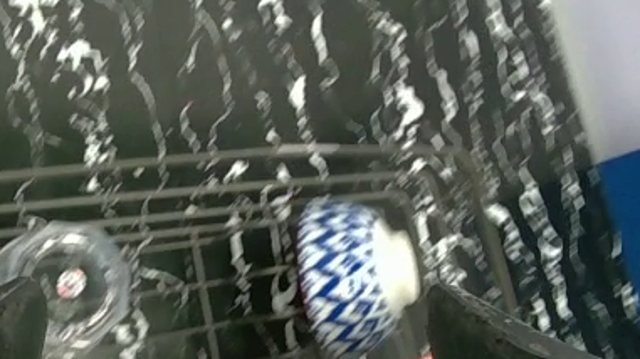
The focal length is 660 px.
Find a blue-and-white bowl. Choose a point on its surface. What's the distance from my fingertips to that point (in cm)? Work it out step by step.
Where the fingertips would meet: at (239, 296), depth ≈ 14.9 cm
Blue-and-white bowl: at (358, 279), depth ≈ 41.0 cm
Ahead = object depth - fingertip depth = 41.0 - 14.9 = 26.1 cm
Right of the fingertips ≈ 7.1 cm
Down from the fingertips ≈ 2.4 cm
Straight-line distance = sqrt(ahead^2 + right^2 + down^2) = sqrt(26.1^2 + 7.1^2 + 2.4^2) = 27.2 cm
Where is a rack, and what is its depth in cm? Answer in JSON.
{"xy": [214, 348], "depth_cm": 47.8}
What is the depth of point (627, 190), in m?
0.713
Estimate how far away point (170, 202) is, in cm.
49.3
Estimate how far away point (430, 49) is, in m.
0.666
